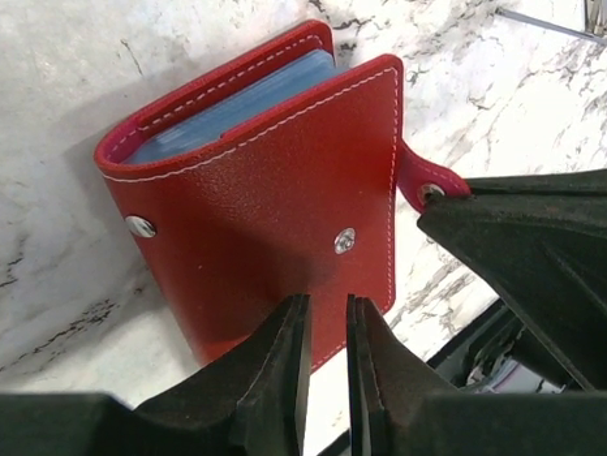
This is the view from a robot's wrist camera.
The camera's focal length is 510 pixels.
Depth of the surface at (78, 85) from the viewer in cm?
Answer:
11 centimetres
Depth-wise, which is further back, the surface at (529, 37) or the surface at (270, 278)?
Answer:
The surface at (529, 37)
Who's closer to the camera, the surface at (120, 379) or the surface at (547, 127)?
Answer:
The surface at (120, 379)
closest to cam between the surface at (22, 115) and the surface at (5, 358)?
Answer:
The surface at (22, 115)
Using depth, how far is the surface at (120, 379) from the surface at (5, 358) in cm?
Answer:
4 centimetres
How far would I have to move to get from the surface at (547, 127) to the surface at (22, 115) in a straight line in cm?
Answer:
29 centimetres
